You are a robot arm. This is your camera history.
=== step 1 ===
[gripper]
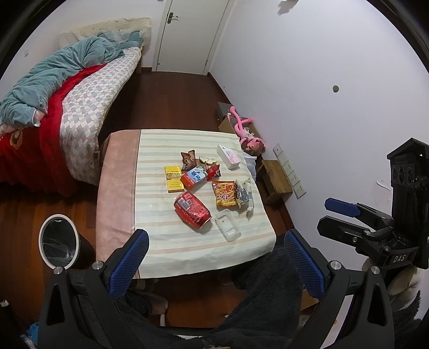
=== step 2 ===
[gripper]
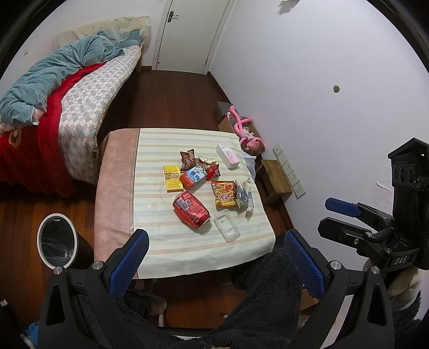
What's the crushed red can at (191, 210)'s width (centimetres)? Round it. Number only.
11
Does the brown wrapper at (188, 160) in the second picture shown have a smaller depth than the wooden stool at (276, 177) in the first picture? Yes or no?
Yes.
